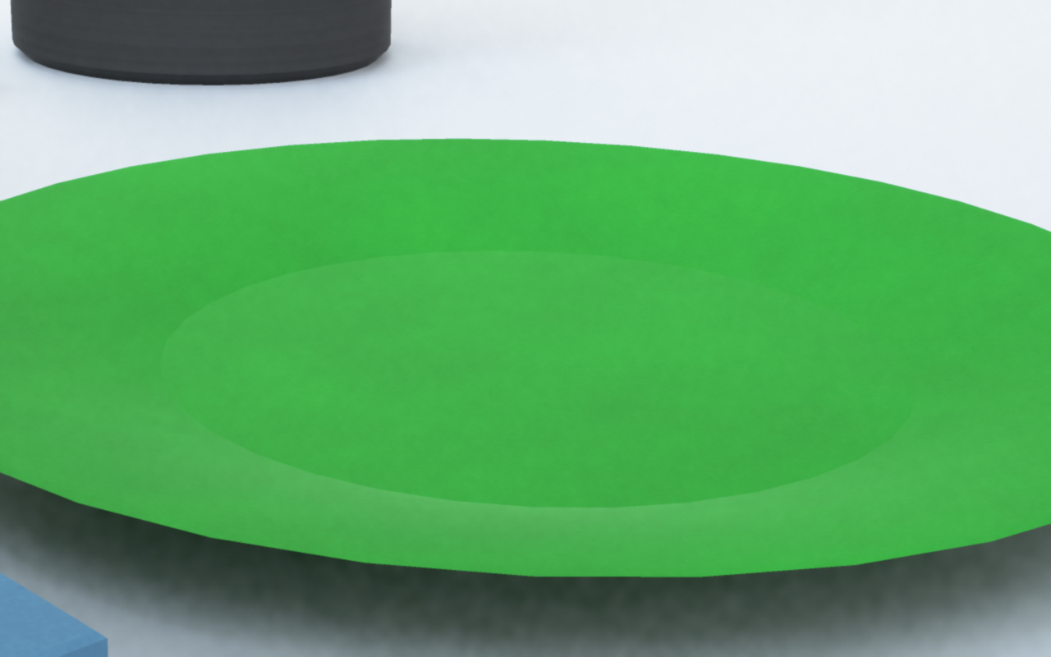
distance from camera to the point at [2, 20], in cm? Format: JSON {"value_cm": 68.5}
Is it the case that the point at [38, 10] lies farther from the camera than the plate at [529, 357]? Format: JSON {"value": true}
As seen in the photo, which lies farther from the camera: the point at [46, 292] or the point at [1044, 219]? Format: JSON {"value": "point at [1044, 219]"}
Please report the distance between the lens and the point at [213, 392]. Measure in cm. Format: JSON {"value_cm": 32.6}
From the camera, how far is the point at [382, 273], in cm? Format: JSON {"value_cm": 39.6}
